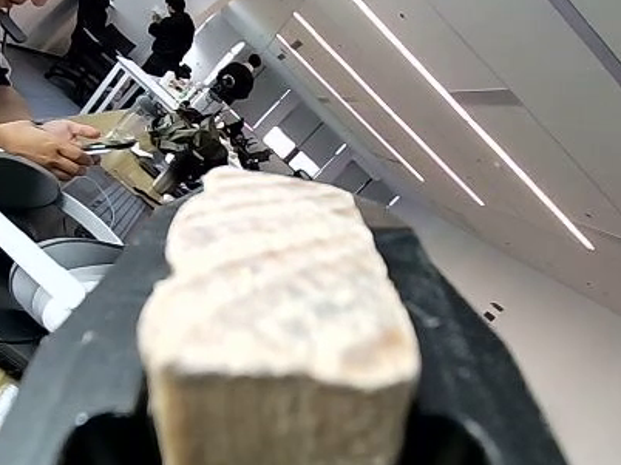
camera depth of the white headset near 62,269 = 471 mm
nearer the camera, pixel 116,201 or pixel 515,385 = Pixel 515,385
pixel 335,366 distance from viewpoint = 56 mm
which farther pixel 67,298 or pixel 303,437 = Pixel 67,298
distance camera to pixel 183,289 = 65 mm
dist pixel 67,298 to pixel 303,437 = 483 mm
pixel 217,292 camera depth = 64 mm
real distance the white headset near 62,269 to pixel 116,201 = 610 mm
